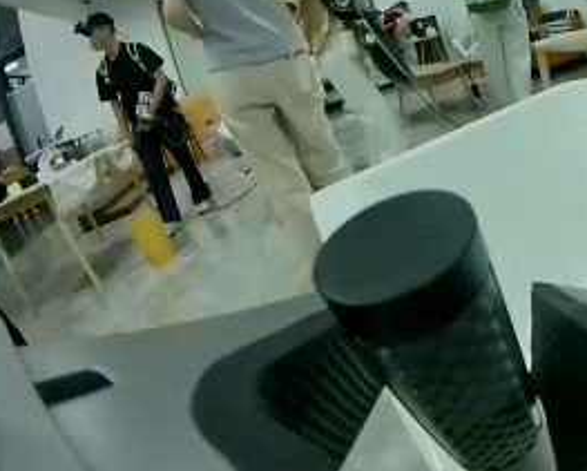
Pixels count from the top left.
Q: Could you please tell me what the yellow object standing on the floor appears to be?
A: It appears to be a small yellow bin or bucket.
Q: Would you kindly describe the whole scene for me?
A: This is a tilted view of an indoor room with a pale floor, where several people are standing among tables and chairs. One person in dark clothes and a cap has gear strapped on and is holding a device. Black textured parts, probably belonging to the gripper, fill much of the foreground beside a smooth white surface.
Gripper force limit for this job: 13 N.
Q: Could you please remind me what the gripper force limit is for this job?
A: The gripper force limit for this job is 13 N.
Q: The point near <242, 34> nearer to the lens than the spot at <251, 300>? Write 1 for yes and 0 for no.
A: 1
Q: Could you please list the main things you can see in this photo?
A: People, tables, chairs, a yellow bin, a white surface, black gripper parts
